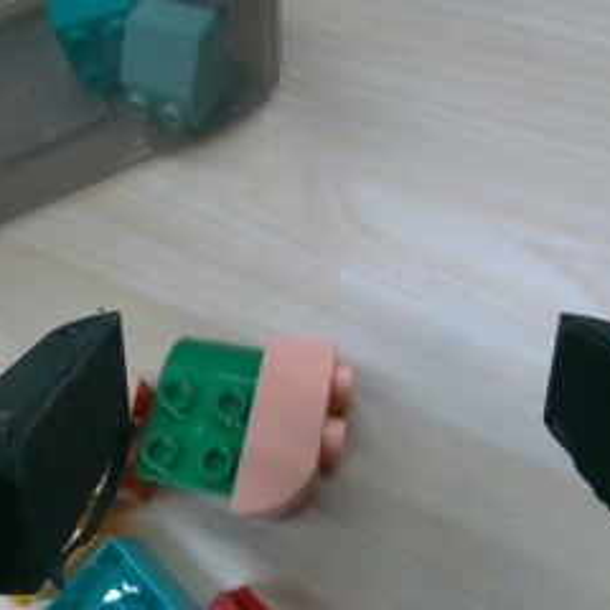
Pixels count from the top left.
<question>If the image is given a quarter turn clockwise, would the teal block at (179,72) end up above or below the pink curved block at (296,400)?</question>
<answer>Above.</answer>
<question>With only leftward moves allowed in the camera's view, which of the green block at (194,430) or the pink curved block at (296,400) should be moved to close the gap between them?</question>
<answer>The pink curved block.</answer>
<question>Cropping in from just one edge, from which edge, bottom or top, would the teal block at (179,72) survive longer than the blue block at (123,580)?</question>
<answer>Bottom.</answer>
